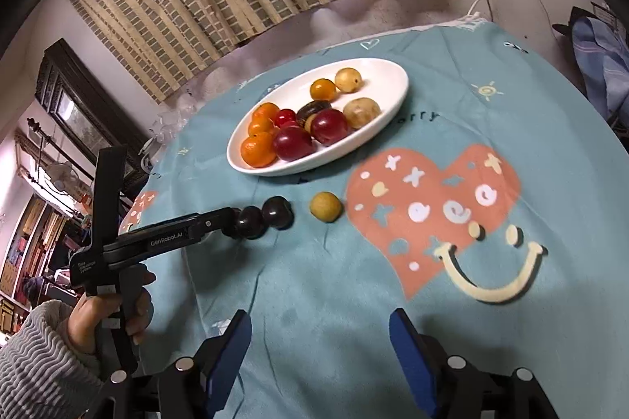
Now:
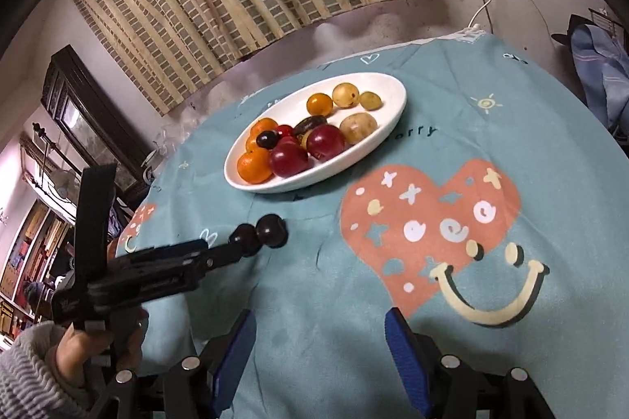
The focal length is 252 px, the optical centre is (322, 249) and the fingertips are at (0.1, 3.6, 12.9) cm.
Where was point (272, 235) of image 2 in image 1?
[278, 217]
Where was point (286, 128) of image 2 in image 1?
[288, 113]
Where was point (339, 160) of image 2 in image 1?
[343, 144]
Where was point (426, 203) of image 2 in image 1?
[430, 185]
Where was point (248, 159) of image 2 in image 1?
[252, 142]
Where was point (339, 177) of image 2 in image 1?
[343, 160]
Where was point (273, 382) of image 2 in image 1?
[284, 361]
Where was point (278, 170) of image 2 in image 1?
[282, 154]
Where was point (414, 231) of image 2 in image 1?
[418, 212]
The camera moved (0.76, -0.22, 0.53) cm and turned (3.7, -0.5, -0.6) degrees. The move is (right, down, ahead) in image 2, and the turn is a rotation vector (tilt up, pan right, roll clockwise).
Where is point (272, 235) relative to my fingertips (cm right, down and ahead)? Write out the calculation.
Same point in image 1: (278, 217)
Lens distortion: small
Without the rotation = (278, 217) rotated by (-3.7, 0.5, 0.6) degrees = (281, 233)
Parallax in x = 281 - 272 = 9 px, too small to triangulate
Estimated depth ≈ 22.2 cm
Right of the camera = (x - centre x) * depth / focal length = (272 - 322) * 22.2 / 252 = -4.4 cm
Down from the camera = (y - centre y) * depth / focal length = (235 - 249) * 22.2 / 252 = -1.2 cm
Offset = (right, down, depth) - fingertips = (-4.4, -1.2, 22.2) - (0.1, 3.6, 12.9) = (-4.5, -4.8, 9.3) cm
Between the fingers? no
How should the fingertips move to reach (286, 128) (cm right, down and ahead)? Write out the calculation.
Same point in image 1: (288, 113)
Lens distortion: too large to triangulate
Estimated depth ≈ 29.9 cm
Right of the camera ≈ -4.7 cm
Down from the camera ≈ -15.8 cm
Offset = (right, down, depth) - fingertips = (-4.7, -15.8, 29.9) - (0.1, 3.6, 12.9) = (-4.8, -19.4, 17.0) cm
Between the fingers? no
